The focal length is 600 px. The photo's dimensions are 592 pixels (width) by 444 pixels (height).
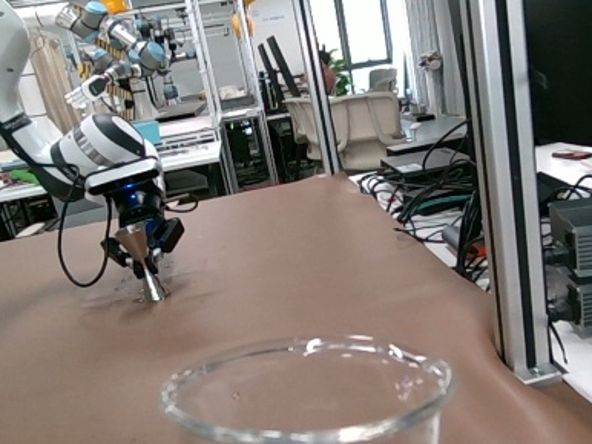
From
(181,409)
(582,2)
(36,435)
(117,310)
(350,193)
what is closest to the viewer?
(181,409)

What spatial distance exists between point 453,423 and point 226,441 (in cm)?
44.1

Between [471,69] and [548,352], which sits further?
[548,352]

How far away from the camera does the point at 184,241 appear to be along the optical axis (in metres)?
1.30

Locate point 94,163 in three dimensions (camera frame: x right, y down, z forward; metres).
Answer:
(-0.299, -0.088, 0.945)

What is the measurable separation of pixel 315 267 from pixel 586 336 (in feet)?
1.51

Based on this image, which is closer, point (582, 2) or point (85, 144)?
point (582, 2)

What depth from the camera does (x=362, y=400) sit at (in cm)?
13.3

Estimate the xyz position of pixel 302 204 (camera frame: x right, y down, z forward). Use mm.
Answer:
(20, -41, 1403)

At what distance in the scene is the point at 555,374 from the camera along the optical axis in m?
0.52

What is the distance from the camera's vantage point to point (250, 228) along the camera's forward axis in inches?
50.86

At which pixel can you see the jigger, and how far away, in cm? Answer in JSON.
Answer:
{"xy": [152, 282], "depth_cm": 95.1}

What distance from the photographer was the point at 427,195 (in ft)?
3.83

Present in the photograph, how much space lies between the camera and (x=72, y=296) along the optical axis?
1.07m

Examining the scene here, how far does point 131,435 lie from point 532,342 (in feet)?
1.30

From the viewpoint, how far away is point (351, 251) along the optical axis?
100.2cm

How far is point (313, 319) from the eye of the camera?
0.77 metres

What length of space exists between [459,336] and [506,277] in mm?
150
